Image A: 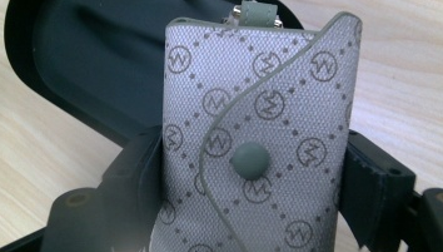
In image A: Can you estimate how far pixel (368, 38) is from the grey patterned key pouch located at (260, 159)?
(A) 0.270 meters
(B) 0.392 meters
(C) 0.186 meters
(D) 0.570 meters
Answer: C
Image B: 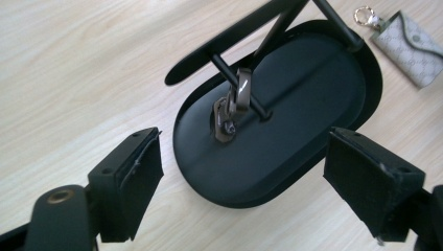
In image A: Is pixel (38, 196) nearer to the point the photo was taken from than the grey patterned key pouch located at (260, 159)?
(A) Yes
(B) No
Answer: B
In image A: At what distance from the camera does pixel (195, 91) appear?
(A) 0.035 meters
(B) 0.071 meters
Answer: B
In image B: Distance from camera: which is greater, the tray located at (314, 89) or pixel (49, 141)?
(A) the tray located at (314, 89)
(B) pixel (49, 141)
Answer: A
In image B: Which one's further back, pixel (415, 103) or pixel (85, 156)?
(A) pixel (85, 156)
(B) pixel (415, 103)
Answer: B
